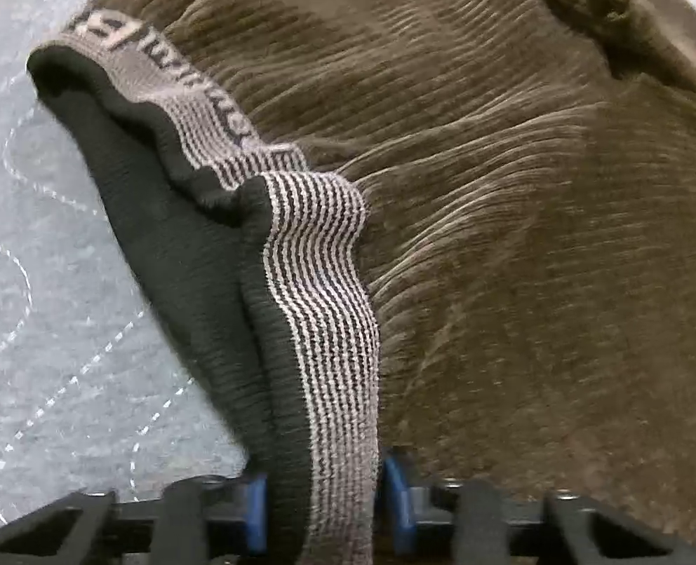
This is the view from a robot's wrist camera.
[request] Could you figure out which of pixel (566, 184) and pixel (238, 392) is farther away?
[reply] pixel (566, 184)
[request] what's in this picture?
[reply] A close-up of a brown ribbed garment with a dark, striped knit band, lying on a grey surface with dashed white lines, with black and blue gripper fingers at the bottom edge.
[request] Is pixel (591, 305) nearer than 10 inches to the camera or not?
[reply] yep
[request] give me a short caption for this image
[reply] Gripper at a ribbed brown garment's striped band
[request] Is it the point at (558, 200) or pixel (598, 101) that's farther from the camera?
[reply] pixel (598, 101)
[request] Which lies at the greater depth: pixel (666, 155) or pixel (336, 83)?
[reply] pixel (666, 155)
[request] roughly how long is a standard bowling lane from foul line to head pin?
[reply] 60 feet, about 18.3 m
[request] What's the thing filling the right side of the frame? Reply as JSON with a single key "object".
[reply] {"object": "brown ribbed fabric garment"}
